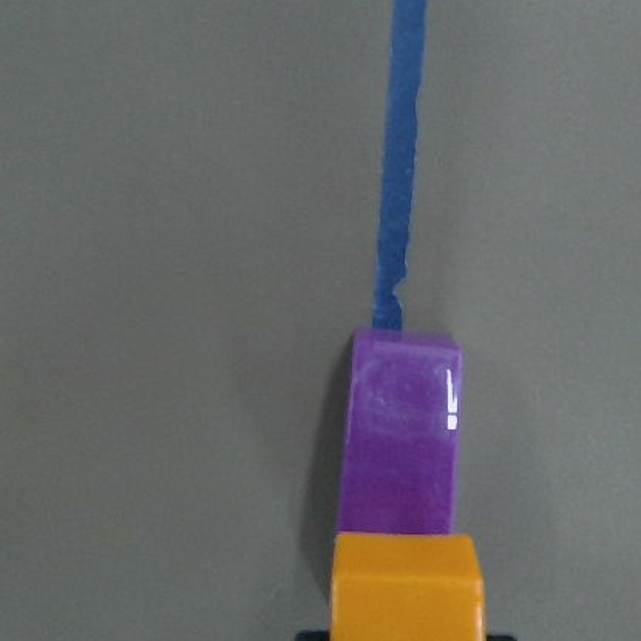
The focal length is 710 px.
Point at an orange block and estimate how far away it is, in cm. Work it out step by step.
Position in the image: (405, 590)
Edges: (332, 596), (482, 596)
Size in the image = 482 - 332 = 150 px
Real size ≈ 3.0 cm
Depth = focal length · real size / size in the image = 710 · 3.0 / 150 = 14.2 cm
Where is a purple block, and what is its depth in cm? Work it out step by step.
Position in the image: (402, 420)
Edges: (346, 429), (457, 437)
Size in the image = √((457 - 346)² + (437 - 429)²) = 111 px
Real size ≈ 3.0 cm
Depth = focal length · real size / size in the image = 710 · 3.0 / 111 = 19.2 cm
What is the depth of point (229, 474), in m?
0.228
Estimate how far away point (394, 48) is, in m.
0.211
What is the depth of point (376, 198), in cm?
21.6
